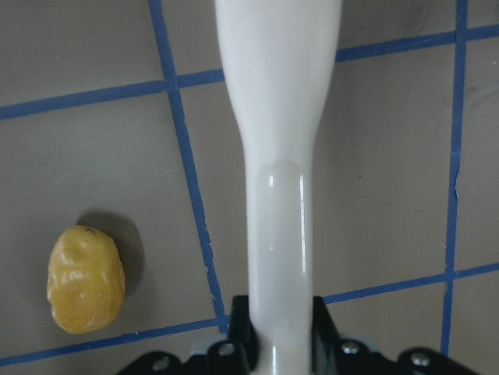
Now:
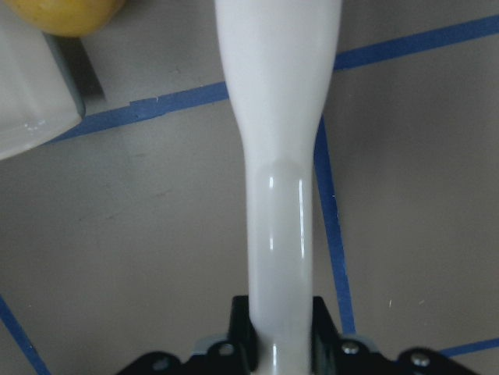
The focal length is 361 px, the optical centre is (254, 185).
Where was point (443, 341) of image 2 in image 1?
out of view
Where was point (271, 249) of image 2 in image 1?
moved
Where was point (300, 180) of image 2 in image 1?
moved
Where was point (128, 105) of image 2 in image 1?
[120, 335]
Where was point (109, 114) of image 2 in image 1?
[109, 339]
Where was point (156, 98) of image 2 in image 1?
[136, 333]
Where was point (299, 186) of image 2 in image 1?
moved
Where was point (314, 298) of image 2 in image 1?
on the gripper
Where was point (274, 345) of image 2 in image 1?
moved
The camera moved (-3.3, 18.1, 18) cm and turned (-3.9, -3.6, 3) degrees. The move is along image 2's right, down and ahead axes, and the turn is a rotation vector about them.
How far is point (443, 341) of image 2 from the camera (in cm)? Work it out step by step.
Match in image 1: out of view, so can't triangulate
Depth ≈ 28.7 cm
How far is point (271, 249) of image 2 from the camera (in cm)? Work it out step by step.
Match in image 1: it moved, so can't triangulate
Depth ≈ 12.1 cm
